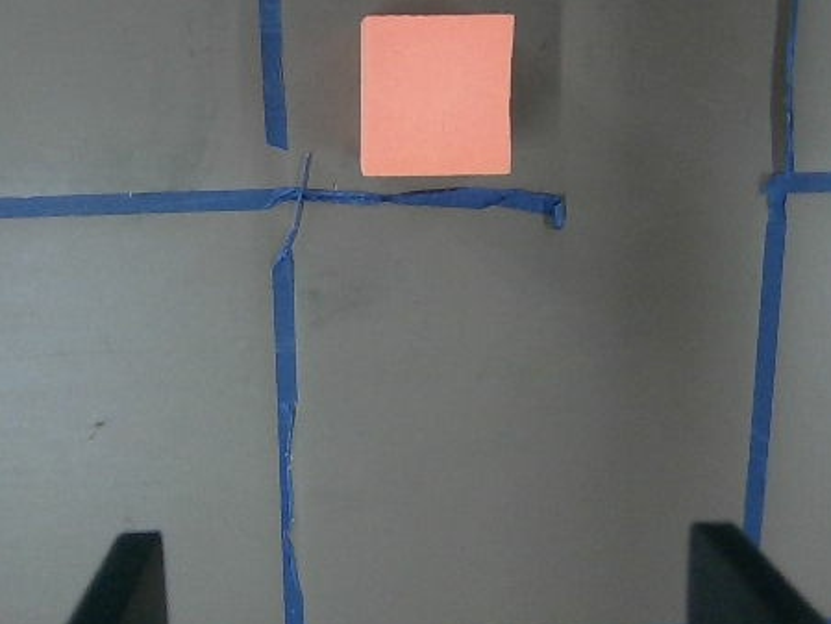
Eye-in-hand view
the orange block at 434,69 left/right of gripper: right
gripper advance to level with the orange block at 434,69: 0.18 meters
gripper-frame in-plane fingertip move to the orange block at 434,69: right by 0.02 meters, then up by 0.10 meters
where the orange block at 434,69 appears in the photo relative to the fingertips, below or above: above
